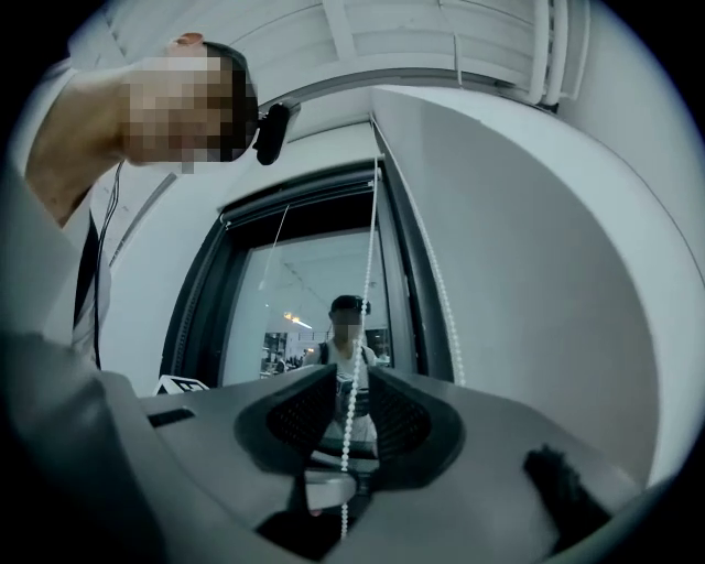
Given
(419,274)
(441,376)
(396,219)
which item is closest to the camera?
(441,376)

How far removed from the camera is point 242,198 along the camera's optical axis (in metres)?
0.579

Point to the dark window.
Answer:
[321, 321]

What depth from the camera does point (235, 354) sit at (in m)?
0.533

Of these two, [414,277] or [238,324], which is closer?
[414,277]

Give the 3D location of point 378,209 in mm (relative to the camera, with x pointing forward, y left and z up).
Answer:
(428, -66, 198)

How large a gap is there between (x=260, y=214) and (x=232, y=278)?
0.985 ft

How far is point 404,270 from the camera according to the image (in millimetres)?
332

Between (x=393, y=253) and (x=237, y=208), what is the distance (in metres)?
0.672

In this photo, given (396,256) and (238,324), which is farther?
(238,324)

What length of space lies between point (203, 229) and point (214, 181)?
25.0 cm

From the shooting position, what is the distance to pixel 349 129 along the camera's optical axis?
2.415 feet

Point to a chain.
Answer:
(369,256)

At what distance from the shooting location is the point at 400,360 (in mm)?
257

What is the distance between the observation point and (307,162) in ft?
1.915

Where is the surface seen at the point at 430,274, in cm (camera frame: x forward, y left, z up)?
(27.3, -13.2, 1.3)

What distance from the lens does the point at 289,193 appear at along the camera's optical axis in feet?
1.755

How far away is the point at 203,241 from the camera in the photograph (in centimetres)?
52.4

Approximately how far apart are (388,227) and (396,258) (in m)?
0.094

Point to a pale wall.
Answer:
(528, 275)
